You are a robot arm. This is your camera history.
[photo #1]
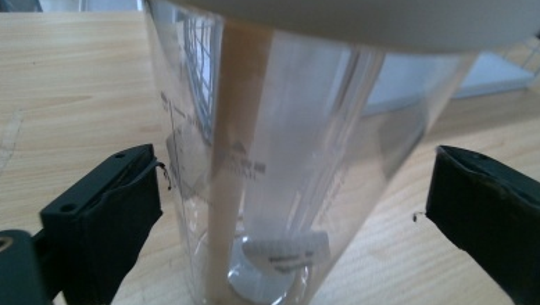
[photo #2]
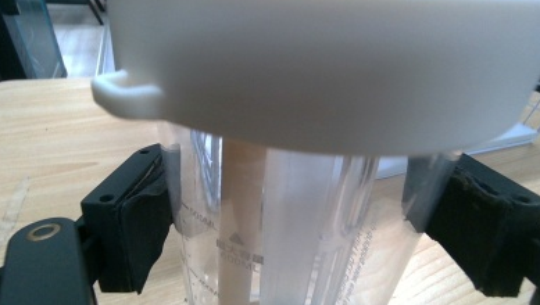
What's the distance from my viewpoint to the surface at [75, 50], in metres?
2.233 m.
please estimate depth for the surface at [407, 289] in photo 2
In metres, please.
0.196 m.
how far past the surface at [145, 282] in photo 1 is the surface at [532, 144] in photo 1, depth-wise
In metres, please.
0.134 m.
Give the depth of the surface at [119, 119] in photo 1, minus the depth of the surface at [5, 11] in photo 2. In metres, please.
-0.764 m.
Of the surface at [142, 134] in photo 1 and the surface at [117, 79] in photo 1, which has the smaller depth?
The surface at [142, 134] in photo 1.
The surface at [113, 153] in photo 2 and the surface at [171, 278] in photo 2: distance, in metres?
0.140 m.
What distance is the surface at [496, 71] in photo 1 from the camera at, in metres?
0.363 m.
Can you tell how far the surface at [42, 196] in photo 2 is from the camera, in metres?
0.222 m.
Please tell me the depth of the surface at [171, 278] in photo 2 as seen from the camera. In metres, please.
0.189 m.
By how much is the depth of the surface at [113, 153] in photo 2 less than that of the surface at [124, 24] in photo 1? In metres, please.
0.086 m.
